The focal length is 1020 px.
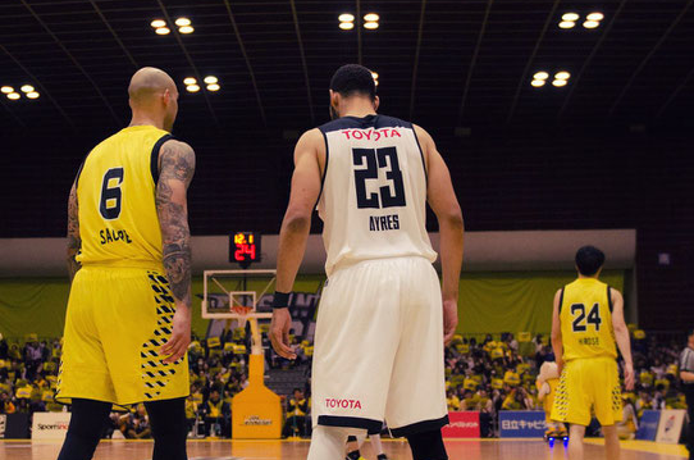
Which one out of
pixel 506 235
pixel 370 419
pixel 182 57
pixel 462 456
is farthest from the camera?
pixel 506 235

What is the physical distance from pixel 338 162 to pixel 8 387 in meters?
23.5

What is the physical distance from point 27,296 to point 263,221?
7.46 m

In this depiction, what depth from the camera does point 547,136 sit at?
2995 centimetres

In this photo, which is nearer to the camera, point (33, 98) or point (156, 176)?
point (156, 176)

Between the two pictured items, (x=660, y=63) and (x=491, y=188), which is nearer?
(x=660, y=63)

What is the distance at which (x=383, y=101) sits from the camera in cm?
2645

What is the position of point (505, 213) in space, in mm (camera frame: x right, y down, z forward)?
(4502, -466, 29697)

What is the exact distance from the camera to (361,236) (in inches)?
157

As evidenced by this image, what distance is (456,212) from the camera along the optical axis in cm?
422

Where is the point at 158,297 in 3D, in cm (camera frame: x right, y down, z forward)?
(-76, 27, 405)

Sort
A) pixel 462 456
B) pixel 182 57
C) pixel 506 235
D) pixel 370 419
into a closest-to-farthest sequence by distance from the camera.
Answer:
1. pixel 370 419
2. pixel 462 456
3. pixel 182 57
4. pixel 506 235

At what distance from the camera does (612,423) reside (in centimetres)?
807

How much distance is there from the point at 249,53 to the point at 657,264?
13576 millimetres

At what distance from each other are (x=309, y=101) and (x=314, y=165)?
76.6 feet

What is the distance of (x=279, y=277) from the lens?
12.9 ft

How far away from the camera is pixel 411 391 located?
3.86 meters

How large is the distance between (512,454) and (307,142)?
13162 millimetres

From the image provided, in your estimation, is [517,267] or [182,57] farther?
[517,267]

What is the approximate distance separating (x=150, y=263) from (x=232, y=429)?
1823cm

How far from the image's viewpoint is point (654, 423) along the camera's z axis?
21.6 m

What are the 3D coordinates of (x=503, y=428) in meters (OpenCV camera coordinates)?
(3.64, 4.62, 23.95)

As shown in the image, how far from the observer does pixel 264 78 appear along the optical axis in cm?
2502
